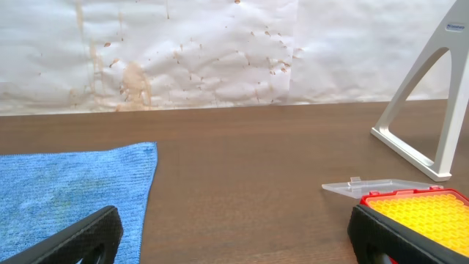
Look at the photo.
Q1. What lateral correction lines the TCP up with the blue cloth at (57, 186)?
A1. 10.6 inches left

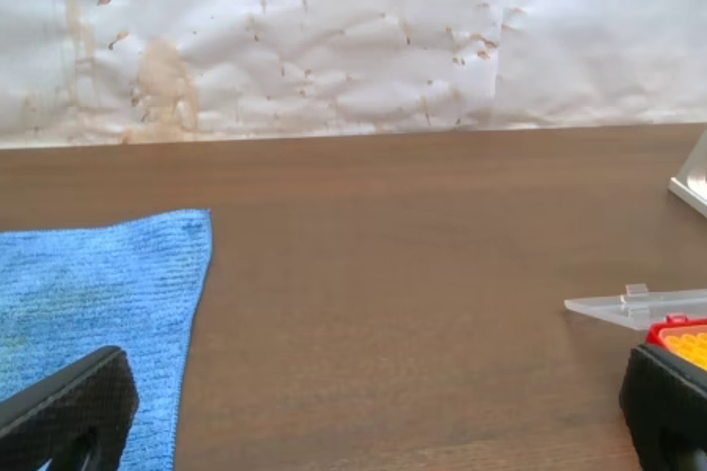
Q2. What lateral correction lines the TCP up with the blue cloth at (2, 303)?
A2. 10.5 inches left

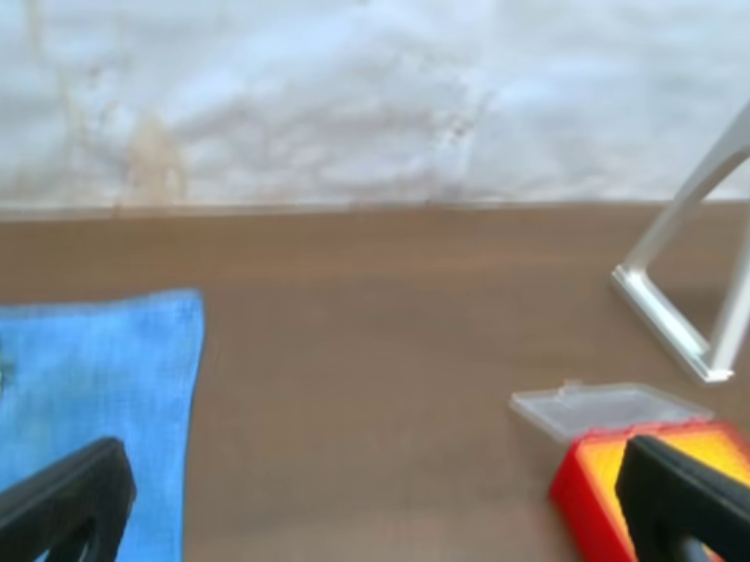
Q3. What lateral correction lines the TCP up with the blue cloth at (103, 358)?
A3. 9.5 inches left

